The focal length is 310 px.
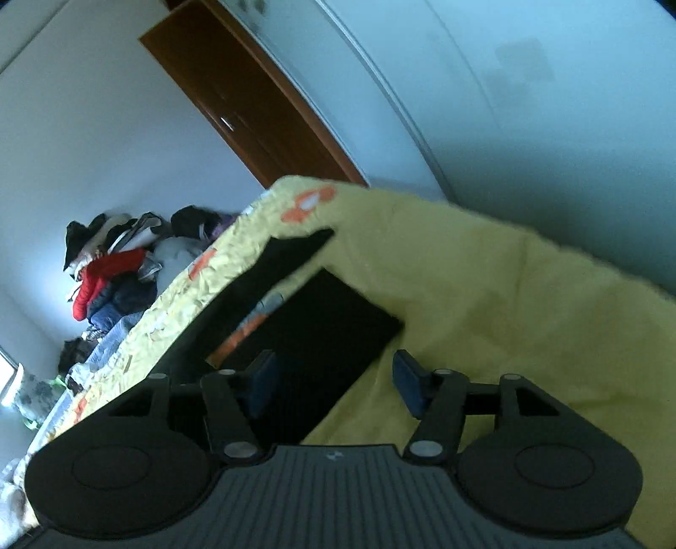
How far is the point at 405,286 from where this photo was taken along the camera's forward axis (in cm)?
19.8

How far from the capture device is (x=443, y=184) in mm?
788

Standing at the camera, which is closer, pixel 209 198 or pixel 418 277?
pixel 418 277

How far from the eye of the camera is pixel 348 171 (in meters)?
1.485

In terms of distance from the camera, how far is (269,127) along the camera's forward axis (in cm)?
221.4

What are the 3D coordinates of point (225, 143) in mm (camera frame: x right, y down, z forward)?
(-847, -1102, 2203)

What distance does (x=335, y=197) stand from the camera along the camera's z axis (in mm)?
391

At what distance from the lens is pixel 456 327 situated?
15.1cm

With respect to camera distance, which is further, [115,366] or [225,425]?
[115,366]

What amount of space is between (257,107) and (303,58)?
1458mm

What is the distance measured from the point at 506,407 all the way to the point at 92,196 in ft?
9.399

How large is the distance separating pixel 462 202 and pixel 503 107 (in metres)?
0.389

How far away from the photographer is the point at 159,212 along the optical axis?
2210 millimetres

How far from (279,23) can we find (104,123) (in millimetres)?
1985

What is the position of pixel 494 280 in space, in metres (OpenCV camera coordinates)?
(0.087, -0.002, 0.156)

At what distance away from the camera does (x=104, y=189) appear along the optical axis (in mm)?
1983

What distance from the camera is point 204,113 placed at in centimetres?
203.9

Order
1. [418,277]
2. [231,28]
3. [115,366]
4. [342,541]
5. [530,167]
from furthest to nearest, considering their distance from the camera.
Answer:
1. [231,28]
2. [115,366]
3. [530,167]
4. [418,277]
5. [342,541]

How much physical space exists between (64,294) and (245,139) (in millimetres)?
2148

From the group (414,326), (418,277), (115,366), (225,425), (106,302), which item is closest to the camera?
(225,425)

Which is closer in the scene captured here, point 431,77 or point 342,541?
point 342,541

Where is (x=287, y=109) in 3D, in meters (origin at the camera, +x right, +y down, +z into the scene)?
(-0.368, -1.372, 2.194)

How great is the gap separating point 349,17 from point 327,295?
633mm
